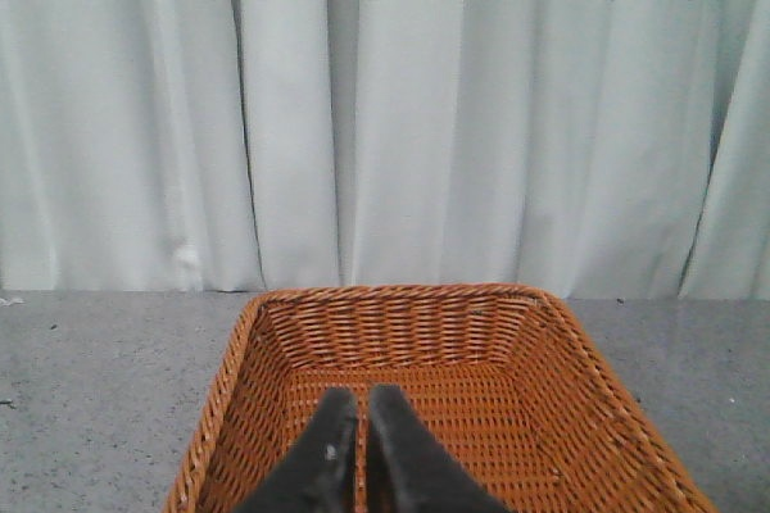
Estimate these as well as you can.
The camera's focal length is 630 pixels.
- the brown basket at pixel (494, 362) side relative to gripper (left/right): right
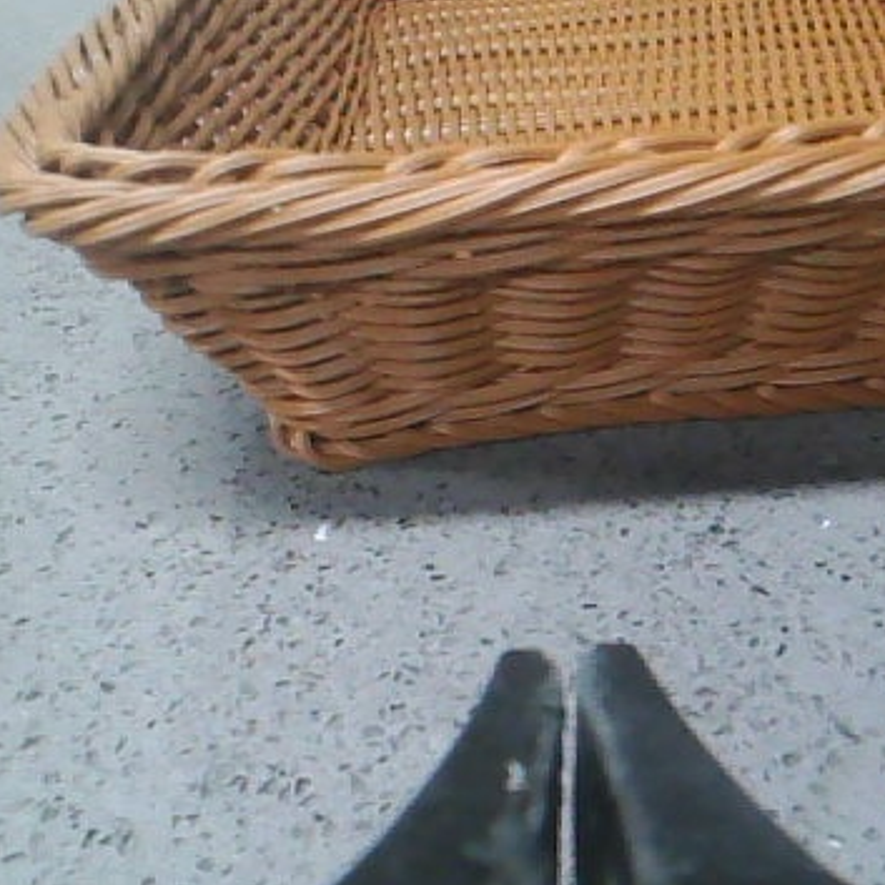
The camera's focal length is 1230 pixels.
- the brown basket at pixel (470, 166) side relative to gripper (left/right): left
